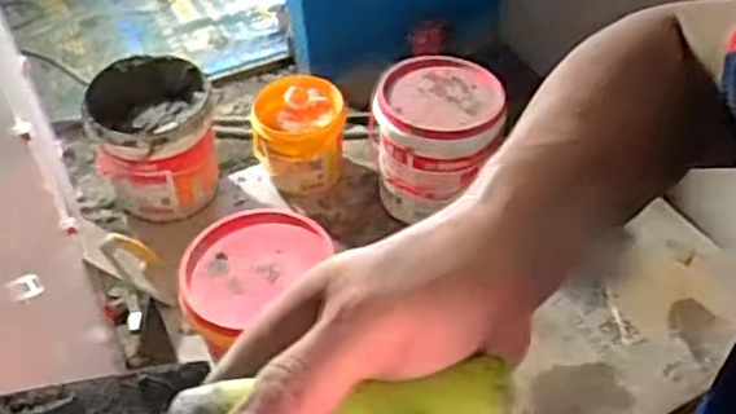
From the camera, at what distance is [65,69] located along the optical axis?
2424 mm

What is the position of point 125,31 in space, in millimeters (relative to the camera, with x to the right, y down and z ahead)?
(-777, -562, 2498)

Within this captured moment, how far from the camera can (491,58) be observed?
253.2 cm

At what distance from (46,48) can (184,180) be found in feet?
2.45

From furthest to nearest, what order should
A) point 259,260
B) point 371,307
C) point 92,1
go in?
point 92,1 → point 259,260 → point 371,307

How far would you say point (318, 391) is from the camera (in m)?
0.24

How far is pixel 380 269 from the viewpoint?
259mm

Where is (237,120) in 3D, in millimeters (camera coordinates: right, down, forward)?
(-377, -249, 2260)

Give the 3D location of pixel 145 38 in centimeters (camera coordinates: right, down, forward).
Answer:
(-72.0, -54.8, 252.8)

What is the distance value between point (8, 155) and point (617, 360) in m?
1.28

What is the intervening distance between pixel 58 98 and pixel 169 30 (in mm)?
417

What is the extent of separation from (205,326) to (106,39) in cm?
137.4

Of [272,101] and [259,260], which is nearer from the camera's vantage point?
[259,260]

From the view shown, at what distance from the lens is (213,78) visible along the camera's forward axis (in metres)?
2.38

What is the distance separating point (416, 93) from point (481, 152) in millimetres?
212

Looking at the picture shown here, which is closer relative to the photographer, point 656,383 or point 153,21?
point 656,383

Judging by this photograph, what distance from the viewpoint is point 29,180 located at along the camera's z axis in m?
1.53

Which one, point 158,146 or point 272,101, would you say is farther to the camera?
point 272,101

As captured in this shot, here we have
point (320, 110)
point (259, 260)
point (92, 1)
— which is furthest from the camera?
point (92, 1)

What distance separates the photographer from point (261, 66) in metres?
2.41

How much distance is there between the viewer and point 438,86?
75.13 inches

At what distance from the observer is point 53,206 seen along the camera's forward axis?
159.4 cm

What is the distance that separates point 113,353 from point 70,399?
66.36 inches
